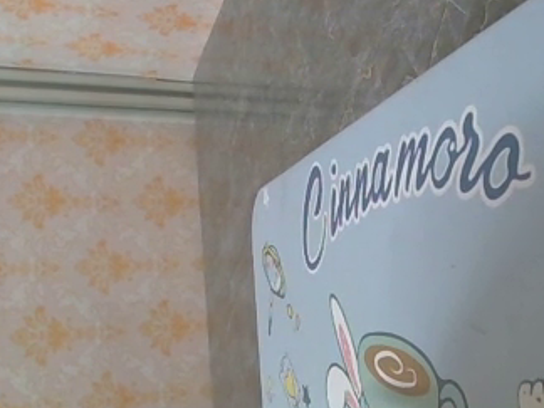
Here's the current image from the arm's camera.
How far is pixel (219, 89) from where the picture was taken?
60.7 centimeters

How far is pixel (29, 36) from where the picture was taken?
67.5 centimeters

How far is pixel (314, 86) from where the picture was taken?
36.7 centimeters

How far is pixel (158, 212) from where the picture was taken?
76.4 centimeters

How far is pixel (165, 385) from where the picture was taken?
71.7 centimeters

